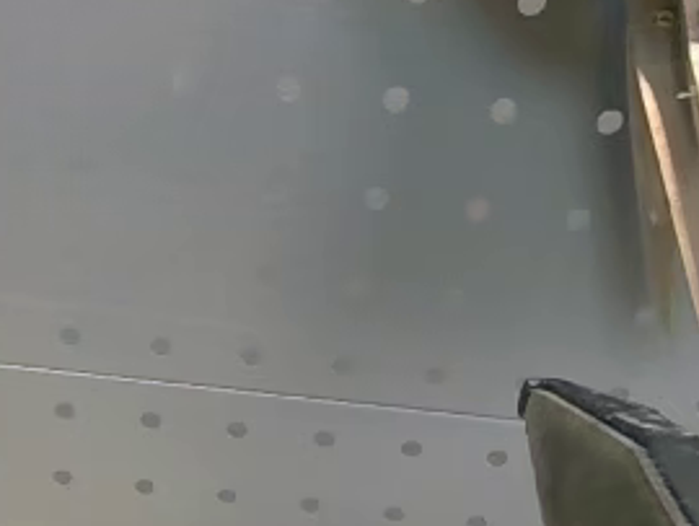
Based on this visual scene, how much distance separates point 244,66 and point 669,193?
9.4cm

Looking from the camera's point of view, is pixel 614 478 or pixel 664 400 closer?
pixel 614 478

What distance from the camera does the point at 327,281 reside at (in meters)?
0.258

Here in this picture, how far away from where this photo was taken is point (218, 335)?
0.263 m

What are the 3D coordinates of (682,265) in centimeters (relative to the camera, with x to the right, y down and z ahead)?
(7.1, 0.1, 24.0)

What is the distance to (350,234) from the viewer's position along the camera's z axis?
0.831 feet

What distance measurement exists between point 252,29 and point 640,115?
0.272 feet

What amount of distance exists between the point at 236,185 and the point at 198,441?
0.076 meters

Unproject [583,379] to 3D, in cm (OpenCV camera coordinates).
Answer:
(6.0, 3.1, 27.8)

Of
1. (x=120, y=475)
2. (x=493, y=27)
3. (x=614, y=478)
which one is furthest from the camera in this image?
(x=120, y=475)

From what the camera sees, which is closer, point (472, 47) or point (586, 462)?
point (586, 462)

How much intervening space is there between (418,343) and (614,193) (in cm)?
5.9

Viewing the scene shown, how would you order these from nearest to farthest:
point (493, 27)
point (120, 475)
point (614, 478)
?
point (614, 478) < point (493, 27) < point (120, 475)

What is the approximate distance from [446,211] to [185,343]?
0.240 ft

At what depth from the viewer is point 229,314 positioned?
0.853 ft

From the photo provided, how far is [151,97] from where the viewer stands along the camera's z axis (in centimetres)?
23.3

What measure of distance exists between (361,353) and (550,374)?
5.0 cm

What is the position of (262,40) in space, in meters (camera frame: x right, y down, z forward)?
(-0.020, -0.049, 0.230)

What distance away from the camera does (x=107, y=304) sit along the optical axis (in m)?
0.256

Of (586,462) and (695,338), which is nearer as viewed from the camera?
(586,462)

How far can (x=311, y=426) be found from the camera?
0.911ft

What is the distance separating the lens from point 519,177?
25.1 centimetres

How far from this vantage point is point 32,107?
23.2cm
